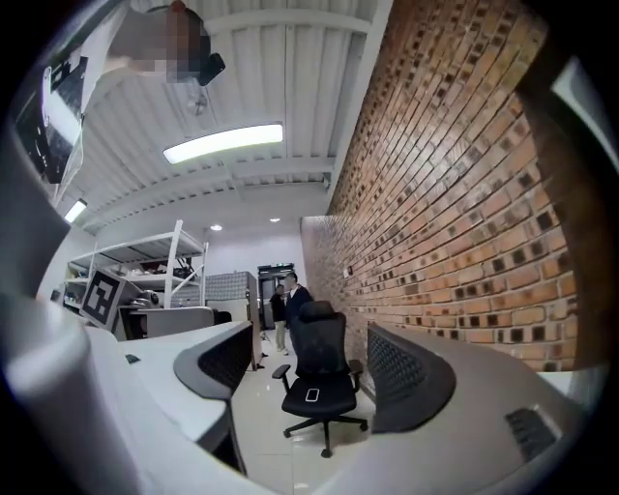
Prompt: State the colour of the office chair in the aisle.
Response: The office chair is black.

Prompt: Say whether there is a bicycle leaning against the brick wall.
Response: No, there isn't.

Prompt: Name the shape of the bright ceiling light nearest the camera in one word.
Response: Rectangular

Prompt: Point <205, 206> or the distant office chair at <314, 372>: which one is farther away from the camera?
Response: point <205, 206>

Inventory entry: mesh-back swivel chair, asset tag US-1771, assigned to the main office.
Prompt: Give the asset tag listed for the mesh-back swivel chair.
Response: The asset tag listed is US-1771.

